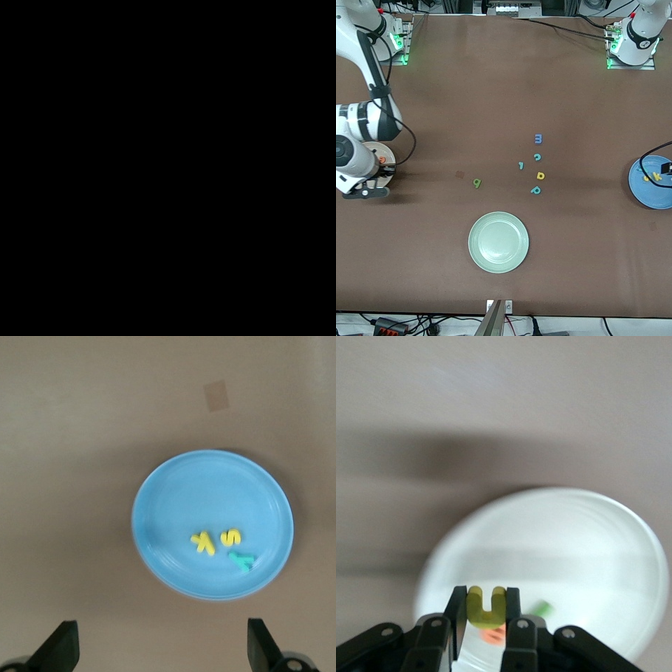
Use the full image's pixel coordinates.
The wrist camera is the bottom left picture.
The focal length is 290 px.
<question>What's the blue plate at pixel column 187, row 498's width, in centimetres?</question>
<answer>20 centimetres</answer>
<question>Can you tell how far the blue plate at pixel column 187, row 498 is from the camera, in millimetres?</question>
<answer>359 millimetres</answer>
